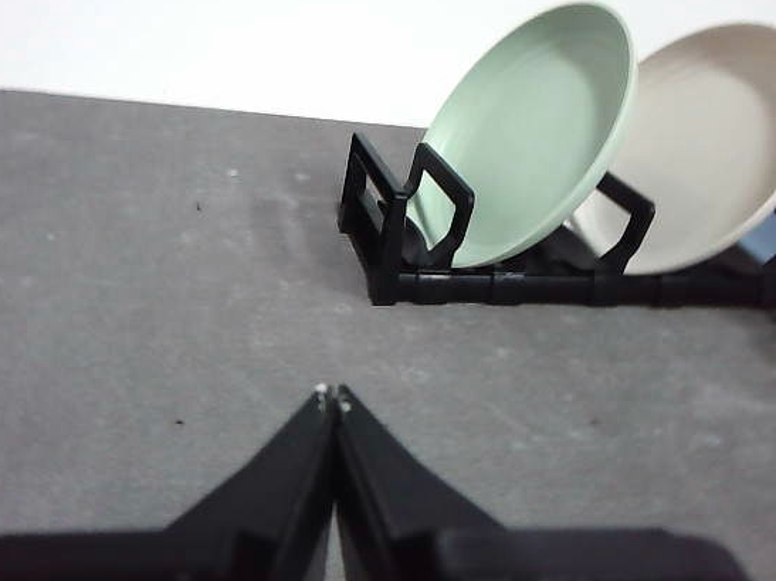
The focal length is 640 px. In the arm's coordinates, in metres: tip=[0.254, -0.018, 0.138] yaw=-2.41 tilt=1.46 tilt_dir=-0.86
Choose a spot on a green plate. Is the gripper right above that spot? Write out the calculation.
Green plate: pixel (524, 135)
Where the gripper would land: below the image
Error right in the image ≈ 0.142 m
Error up in the image ≈ 0.359 m
Image right, in the arm's axes = (cos(yaw), sin(yaw)) = (cos(-2.41), sin(-2.41)) = (-0.744, -0.668)
Image up, in the arm's axes = (-sin(yaw), cos(yaw)) = (0.668, -0.744)
Move = error right × image right + error up × image up = 0.142 × (-0.744, -0.668) + 0.359 × (0.668, -0.744) = (0.134, -0.362) m
Target = tip + move = (0.254, -0.018) + (0.134, -0.362) = (0.388, -0.380) m
Distance to move = √(0.134² + (-0.362)²) = 0.386 m
Lined up (within 0.02 m)? 0.386 ≥ 0.02, so no
